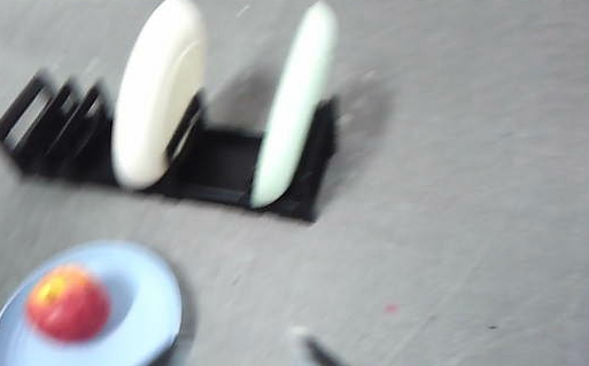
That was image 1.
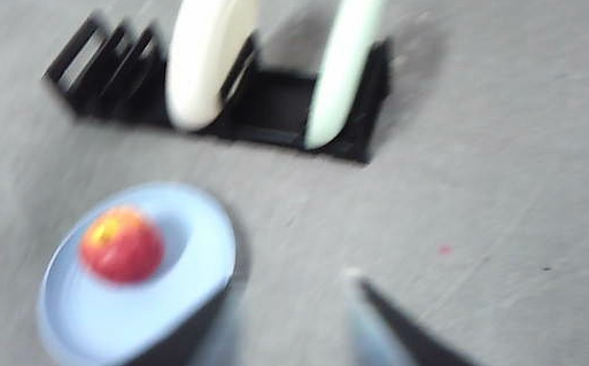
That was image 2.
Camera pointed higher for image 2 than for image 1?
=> No.
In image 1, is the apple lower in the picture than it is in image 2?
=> Yes.
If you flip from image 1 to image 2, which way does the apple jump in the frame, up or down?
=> Up.
